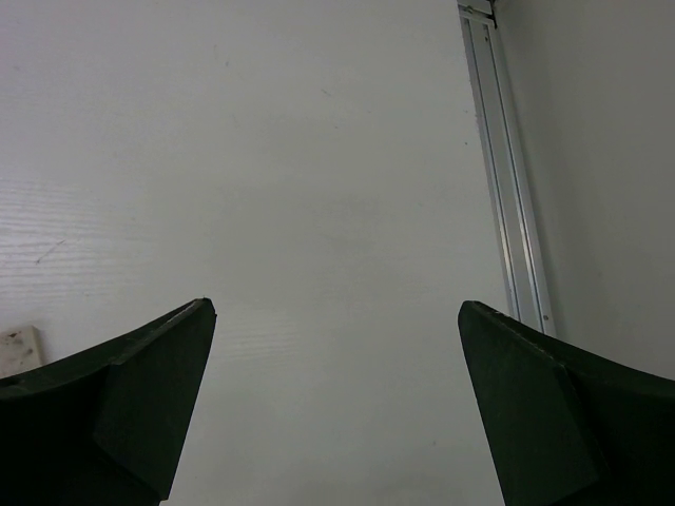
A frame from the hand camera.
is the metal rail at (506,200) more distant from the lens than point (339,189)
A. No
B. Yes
B.
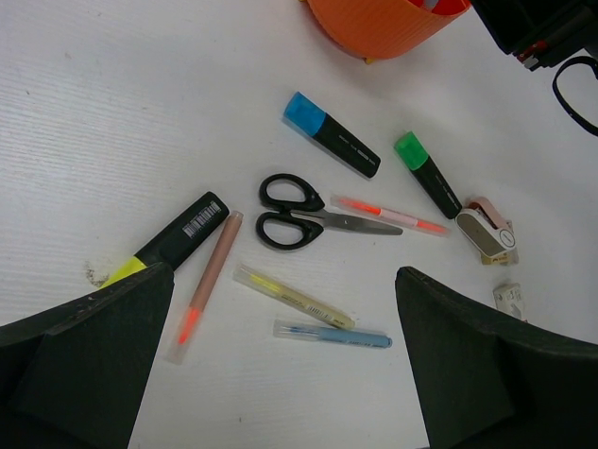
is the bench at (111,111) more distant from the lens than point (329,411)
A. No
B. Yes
A.
